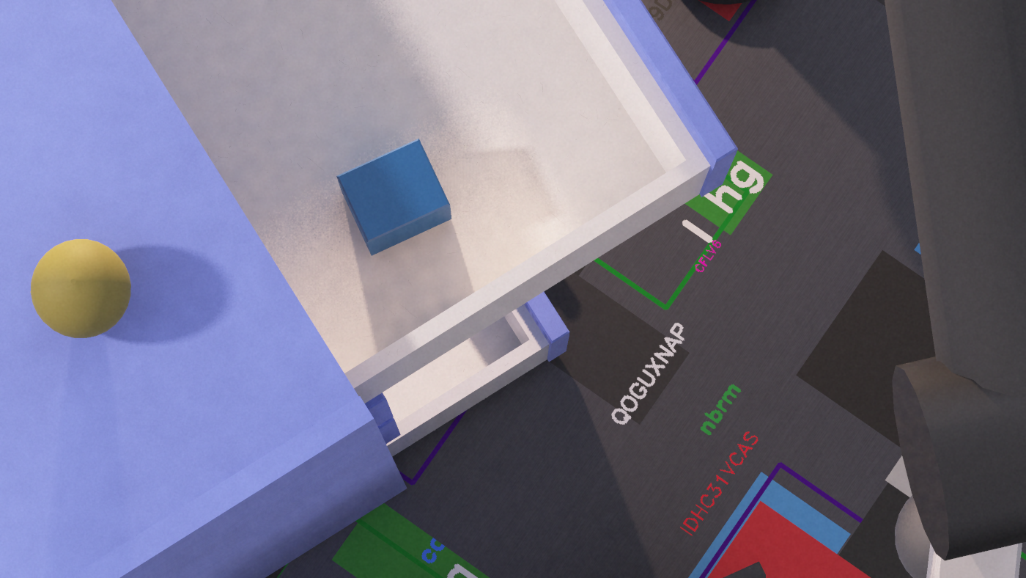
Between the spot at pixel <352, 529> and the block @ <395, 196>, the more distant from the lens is the spot at pixel <352, 529>.
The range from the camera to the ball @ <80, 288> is 1.17 m.
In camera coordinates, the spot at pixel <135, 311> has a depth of 1.22 m.
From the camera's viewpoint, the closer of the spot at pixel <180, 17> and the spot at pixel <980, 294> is the spot at pixel <980, 294>.
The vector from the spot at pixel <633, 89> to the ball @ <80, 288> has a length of 0.28 m.
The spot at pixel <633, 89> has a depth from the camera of 1.28 m.
